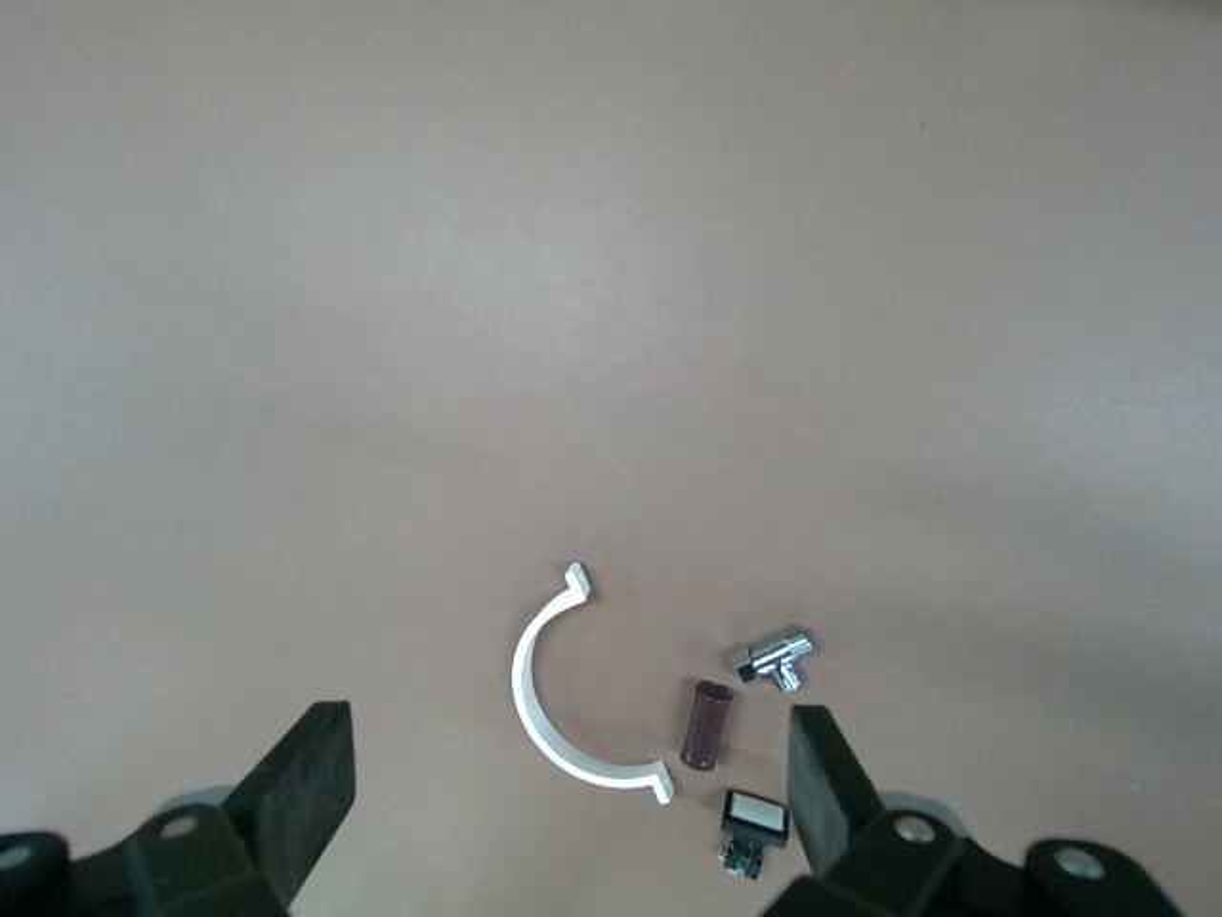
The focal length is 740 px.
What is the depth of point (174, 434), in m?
0.67
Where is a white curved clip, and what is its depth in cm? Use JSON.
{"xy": [569, 759], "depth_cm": 59.6}
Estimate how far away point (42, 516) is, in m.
0.72
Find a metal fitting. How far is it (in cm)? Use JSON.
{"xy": [774, 660], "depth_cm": 54.8}
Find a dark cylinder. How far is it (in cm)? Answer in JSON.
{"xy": [711, 705], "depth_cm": 55.5}
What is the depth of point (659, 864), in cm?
60.7
